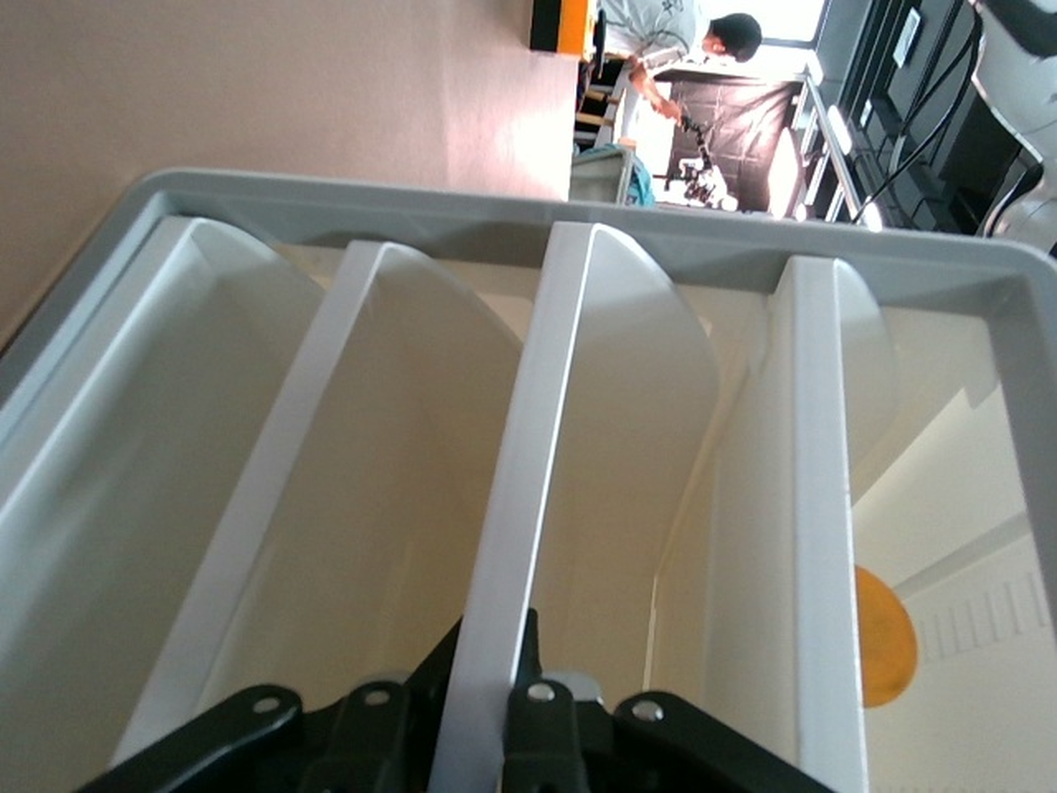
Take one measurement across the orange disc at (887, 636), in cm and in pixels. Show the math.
Real span ≈ 2.8 cm
Edge pixels: (884, 583), (892, 699)
Apparent span = √((892 - 884)² + (699 - 583)²) = 116 px
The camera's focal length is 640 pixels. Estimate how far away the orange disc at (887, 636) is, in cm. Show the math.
Depth = focal length × real span / apparent span = 640 × 2.8 / 116 = 15.4 cm
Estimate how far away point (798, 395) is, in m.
0.15
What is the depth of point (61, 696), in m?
0.19
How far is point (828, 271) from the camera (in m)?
0.17
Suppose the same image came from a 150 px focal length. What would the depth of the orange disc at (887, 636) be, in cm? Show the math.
Depth = focal length × real span / apparent span = 150 × 2.8 / 116 = 3.6 cm
